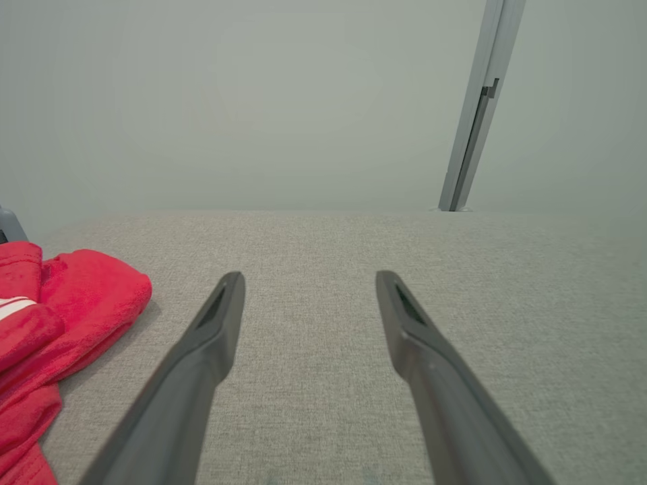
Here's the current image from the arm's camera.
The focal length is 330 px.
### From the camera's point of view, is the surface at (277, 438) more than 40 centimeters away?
No

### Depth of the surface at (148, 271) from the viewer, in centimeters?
Somewhere near 30.0 centimeters.

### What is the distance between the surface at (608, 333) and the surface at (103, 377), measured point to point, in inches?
Just about 14.0 inches.

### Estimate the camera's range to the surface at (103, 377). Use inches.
It's 8.1 inches away.

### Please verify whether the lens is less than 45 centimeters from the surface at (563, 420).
Yes

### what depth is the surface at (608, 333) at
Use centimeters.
About 24.6 centimeters from the camera.

